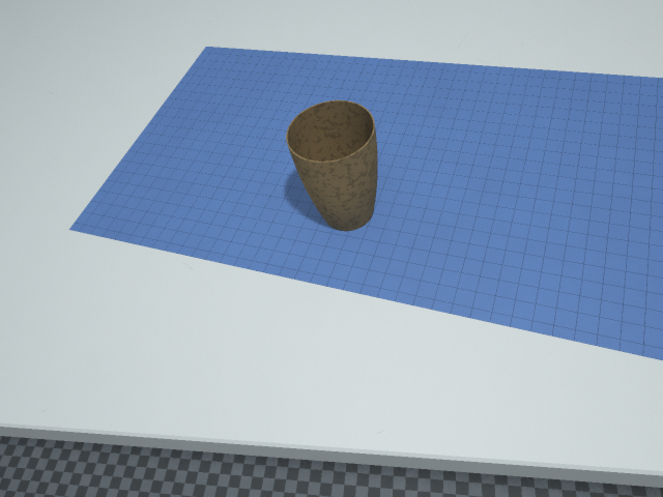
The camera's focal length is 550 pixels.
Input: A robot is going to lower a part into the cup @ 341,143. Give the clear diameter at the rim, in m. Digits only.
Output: 0.061
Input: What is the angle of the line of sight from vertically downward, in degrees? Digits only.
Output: 37
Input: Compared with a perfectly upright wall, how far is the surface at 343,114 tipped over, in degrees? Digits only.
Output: 2
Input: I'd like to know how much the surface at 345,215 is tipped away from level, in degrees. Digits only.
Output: 80
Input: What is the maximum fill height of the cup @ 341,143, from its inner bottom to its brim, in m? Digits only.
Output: 0.086
